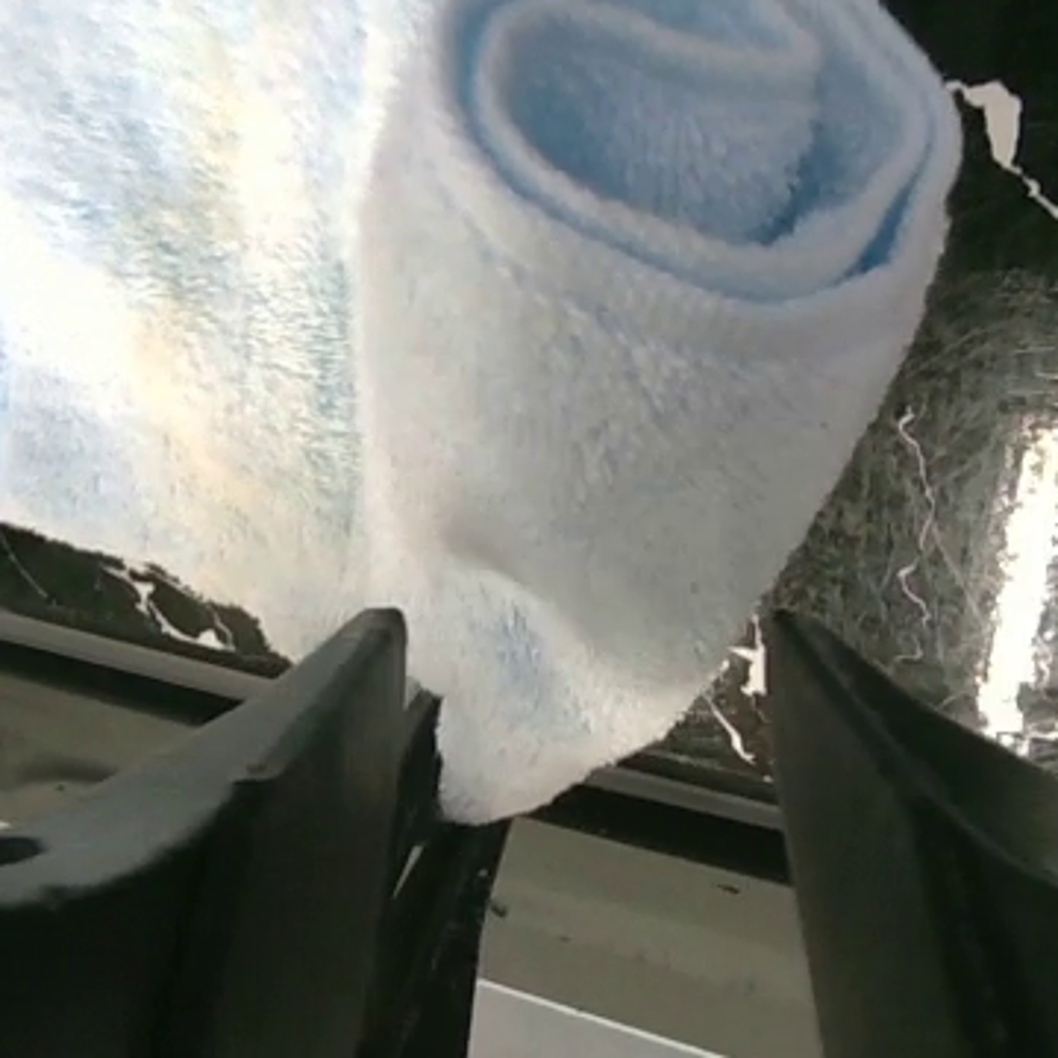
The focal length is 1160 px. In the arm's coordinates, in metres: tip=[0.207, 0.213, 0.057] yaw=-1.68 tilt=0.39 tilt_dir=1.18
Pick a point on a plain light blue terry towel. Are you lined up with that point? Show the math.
Plain light blue terry towel: at (327, 195)
Going straight down, the gripper lands at: (590, 623)
Gap right in the image ≈ -0.050 m
Gap up in the image ≈ 0.037 m
Image right, in the arm's axes = (cos(yaw), sin(yaw)) = (cos(-1.68), sin(-1.68)) = (-0.109, -0.994)
Image up, in the arm's axes = (-sin(yaw), cos(yaw)) = (0.994, -0.109)
Move = gap right × image right + gap up × image up = -0.050 × (-0.109, -0.994) + 0.037 × (0.994, -0.109) = (0.042, 0.046) m
Target = tip + move = (0.207, 0.213) + (0.042, 0.046) = (0.249, 0.259) m
Length of the move = √(0.042² + 0.046²) = 0.062 m
Lined up (within 0.02 m)? 0.062 ≥ 0.02, so no
